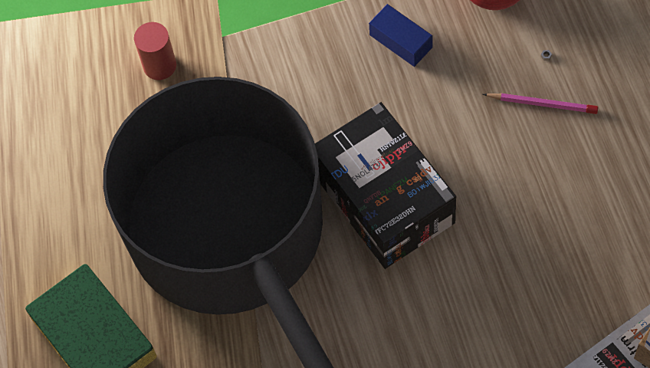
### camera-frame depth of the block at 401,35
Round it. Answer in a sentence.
From where the picture was taken, the block at 401,35 is about 1.7 m away.

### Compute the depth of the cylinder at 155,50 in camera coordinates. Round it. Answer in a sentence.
The cylinder at 155,50 sits 1.6 m from the camera.

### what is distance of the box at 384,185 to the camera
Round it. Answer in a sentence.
The box at 384,185 appears at a camera distance of 1.6 m.

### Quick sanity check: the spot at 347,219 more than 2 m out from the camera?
no

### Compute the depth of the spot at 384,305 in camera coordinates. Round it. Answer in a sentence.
The depth at the spot at 384,305 is 1.6 m.

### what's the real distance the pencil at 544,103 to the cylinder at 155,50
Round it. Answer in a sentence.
Measured in 3D, the distance from the pencil at 544,103 to the cylinder at 155,50 is 0.4 m.

